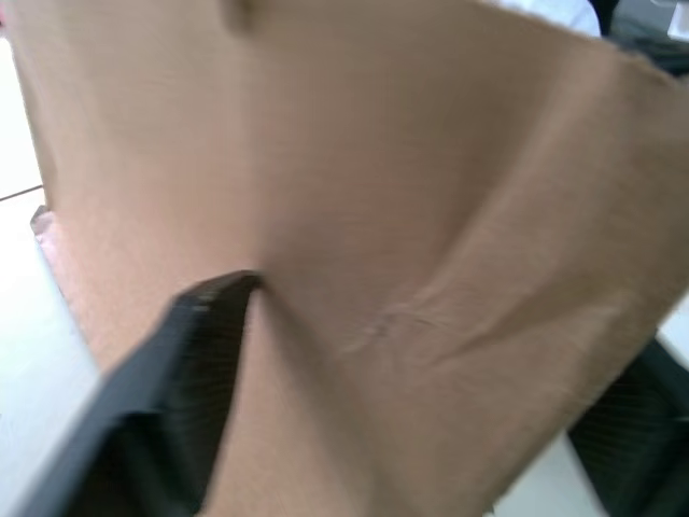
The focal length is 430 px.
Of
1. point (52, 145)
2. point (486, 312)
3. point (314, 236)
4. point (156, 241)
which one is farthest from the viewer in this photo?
point (52, 145)

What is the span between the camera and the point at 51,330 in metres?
0.17

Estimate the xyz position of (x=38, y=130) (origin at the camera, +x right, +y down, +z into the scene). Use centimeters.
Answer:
(-13.4, -5.7, 18.3)

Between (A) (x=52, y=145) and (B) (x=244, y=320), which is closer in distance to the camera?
(B) (x=244, y=320)

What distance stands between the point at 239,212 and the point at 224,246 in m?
0.01

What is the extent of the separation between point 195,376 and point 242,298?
0.069 feet

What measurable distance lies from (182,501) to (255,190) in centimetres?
5.9

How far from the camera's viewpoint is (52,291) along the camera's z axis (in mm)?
179

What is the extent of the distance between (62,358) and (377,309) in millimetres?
141

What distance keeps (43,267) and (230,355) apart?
16.0cm

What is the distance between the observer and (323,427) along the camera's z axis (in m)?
0.09

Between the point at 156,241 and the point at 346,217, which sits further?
the point at 156,241

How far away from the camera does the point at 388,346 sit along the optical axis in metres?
0.07

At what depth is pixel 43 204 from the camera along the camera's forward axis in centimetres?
22.0

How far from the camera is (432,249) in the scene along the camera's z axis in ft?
0.22

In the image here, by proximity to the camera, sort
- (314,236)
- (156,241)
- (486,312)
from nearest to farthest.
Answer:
(486,312), (314,236), (156,241)

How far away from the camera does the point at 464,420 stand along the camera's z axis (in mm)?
65

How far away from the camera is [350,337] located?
80 millimetres

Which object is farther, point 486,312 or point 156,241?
point 156,241

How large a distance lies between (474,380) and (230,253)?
6.3cm

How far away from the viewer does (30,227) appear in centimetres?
20.5

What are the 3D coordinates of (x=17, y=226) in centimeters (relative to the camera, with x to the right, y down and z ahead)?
(-16.1, -1.6, 20.6)

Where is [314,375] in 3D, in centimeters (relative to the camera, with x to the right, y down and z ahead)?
(-0.6, 2.4, 9.0)
